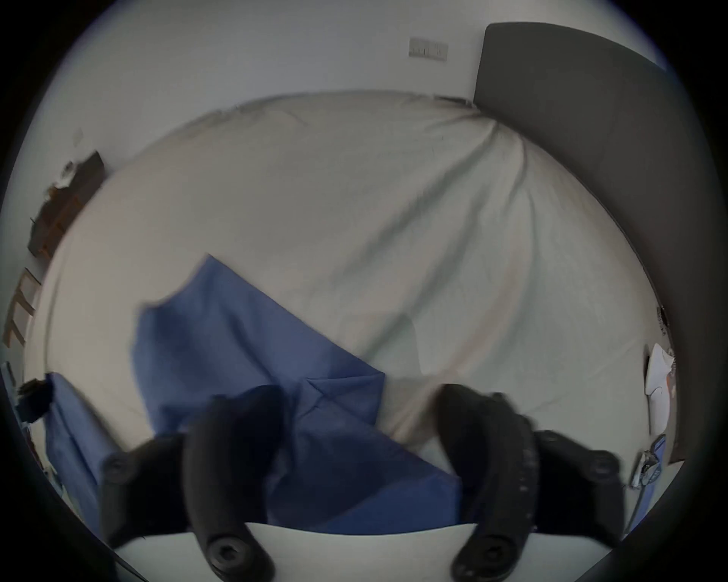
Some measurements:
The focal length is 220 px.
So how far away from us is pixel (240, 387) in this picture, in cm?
approx. 10.2 centimetres
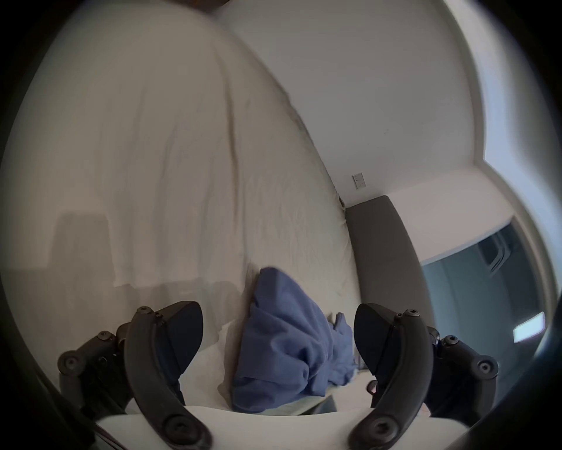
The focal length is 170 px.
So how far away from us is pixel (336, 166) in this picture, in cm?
approx. 140.5 centimetres
